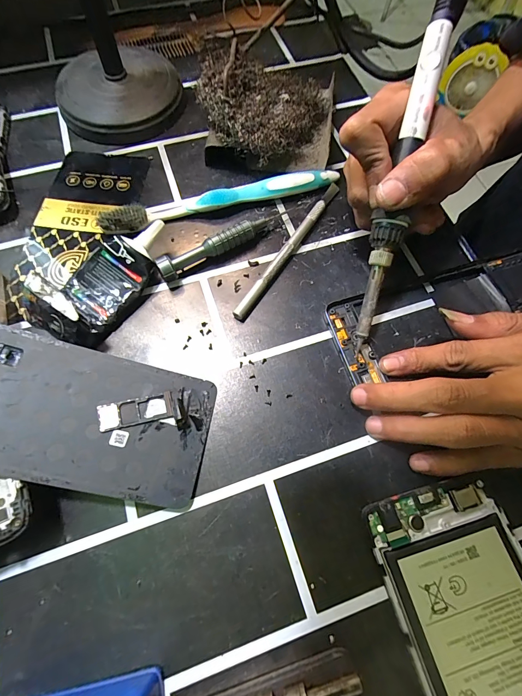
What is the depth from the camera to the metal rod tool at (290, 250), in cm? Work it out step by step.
Opposite edges: (337, 185), (236, 320)
Actual size parallel to the image plane: about 12.3 cm
Apparent size = sqrt((337 - 236)^2 + (320 - 185)^2) = 169 px
Focal length: about 330 px
Depth = focal length * actual size / apparent size = 330 * 12.3 / 169 = 24.0 cm
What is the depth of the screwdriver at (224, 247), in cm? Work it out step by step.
Opposite edges: (159, 276), (280, 215)
Actual size parallel to the image plane: about 9.7 cm
Apparent size = sqrt((280 - 159)^2 + (276 - 215)^2) = 136 px
Depth = focal length * actual size / apparent size = 330 * 9.7 / 136 = 23.5 cm
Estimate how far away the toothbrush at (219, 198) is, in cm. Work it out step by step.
Opposite edges: (97, 224), (339, 177)
Actual size parallel to the image plane: about 18.7 cm
Apparent size = sqrt((339 - 97)^2 + (224 - 177)^2) = 247 px
Depth = focal length * actual size / apparent size = 330 * 18.7 / 247 = 25.0 cm
